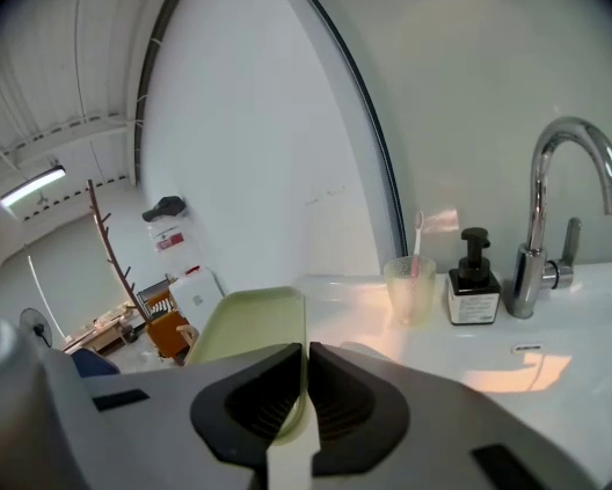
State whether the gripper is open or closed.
The gripper looks closed or nearly closed, with its two fingers almost touching.
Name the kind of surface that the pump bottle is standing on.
A white sink top
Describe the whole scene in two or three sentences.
A gripper with dark fingers reaches toward a pale green tray beside a white sink. On the sink's edge are a translucent cup holding a toothbrush, a dark pump bottle with a white label and a curved chrome faucet. To the left, the room opens up to show a wooden coat rack, a fan and a lit ceiling light.
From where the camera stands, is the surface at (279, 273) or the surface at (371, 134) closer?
the surface at (371, 134)
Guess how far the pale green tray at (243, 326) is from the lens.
13.7 cm
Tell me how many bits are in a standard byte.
Eight bits
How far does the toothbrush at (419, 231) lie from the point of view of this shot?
26.9 cm
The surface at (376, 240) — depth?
35.2 cm
